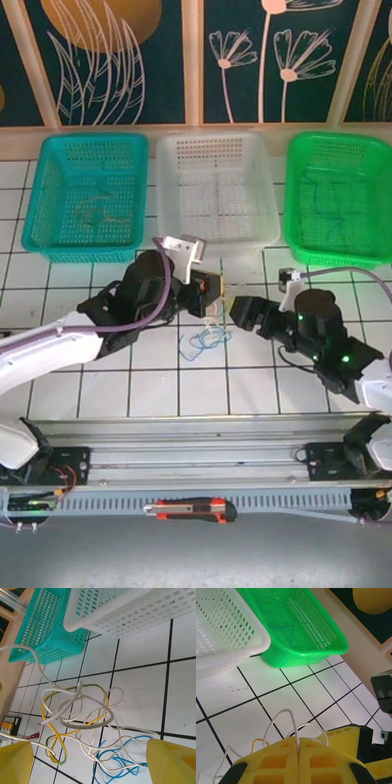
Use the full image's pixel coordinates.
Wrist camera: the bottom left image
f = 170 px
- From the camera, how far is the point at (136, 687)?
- 26.4 cm
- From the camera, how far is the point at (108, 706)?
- 28.8 cm
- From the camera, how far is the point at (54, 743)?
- 34.5 cm
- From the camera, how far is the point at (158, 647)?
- 26.2 cm
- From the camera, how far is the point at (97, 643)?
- 37.6 cm
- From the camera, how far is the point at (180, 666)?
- 22.8 cm
